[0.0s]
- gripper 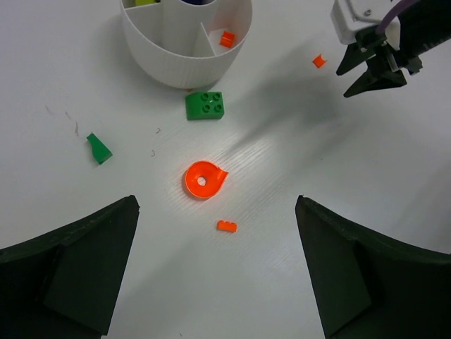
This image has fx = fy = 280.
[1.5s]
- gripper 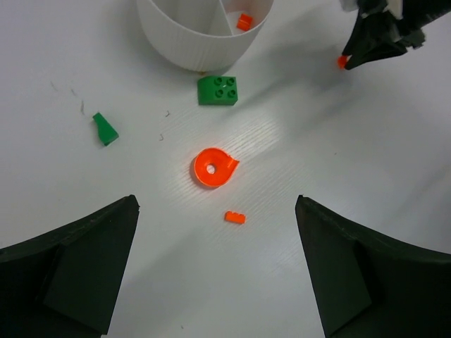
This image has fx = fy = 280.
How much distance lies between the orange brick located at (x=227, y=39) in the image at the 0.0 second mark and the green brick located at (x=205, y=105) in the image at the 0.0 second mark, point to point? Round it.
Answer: 0.11 m
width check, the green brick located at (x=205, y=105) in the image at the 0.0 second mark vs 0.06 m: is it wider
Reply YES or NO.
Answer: NO
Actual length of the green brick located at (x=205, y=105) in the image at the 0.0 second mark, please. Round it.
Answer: 0.05 m
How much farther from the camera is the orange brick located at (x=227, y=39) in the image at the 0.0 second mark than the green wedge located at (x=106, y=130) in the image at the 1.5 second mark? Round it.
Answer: 0.08 m
